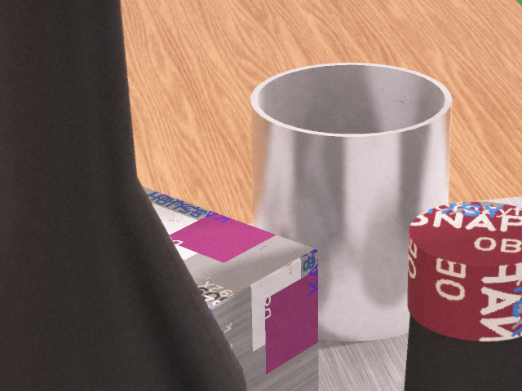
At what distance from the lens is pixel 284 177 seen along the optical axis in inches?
29.28

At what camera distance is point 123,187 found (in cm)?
34.6

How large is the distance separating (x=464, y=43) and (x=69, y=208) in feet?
10.206

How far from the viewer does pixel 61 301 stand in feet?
1.117

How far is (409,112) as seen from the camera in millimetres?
799

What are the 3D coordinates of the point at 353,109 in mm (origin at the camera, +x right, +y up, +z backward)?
(45, 42, -812)

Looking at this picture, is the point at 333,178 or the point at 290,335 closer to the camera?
the point at 290,335

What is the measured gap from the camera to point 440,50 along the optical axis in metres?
3.365

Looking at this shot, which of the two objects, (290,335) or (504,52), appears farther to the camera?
(504,52)

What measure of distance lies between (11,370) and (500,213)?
0.106 metres

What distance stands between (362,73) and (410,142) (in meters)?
0.082

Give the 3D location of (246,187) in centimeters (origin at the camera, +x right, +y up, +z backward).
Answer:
(-2.4, 1.3, -278.4)

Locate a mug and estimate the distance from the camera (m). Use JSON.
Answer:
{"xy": [351, 182], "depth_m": 0.731}

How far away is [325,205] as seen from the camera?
0.738 m

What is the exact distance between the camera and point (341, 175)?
73.0cm

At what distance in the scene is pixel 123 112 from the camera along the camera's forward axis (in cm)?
34.2

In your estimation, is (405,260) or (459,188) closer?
(405,260)

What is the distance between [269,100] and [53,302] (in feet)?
1.487
